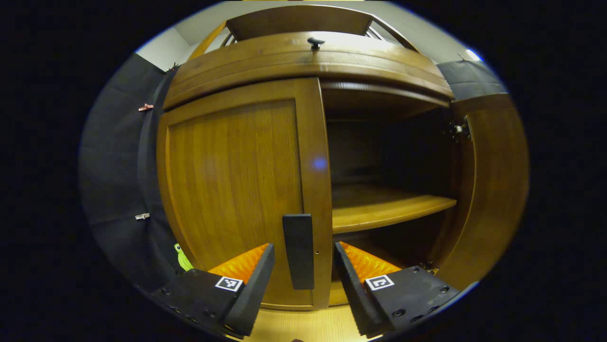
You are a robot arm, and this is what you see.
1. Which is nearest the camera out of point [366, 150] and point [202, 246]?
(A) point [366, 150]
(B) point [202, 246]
B
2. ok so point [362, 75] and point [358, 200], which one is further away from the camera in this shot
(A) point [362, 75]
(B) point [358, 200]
B
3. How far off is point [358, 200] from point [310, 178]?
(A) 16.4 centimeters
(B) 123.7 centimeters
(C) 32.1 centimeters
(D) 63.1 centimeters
A
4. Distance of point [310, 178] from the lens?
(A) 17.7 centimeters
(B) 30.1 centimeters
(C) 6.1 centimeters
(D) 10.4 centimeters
A
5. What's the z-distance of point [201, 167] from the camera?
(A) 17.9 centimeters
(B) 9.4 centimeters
A
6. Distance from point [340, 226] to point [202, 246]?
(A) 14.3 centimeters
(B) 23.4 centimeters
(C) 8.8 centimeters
B
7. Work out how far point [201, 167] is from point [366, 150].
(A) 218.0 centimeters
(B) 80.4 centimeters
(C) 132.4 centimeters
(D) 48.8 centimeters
D
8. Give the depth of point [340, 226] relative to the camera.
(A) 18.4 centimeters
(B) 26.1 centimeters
A
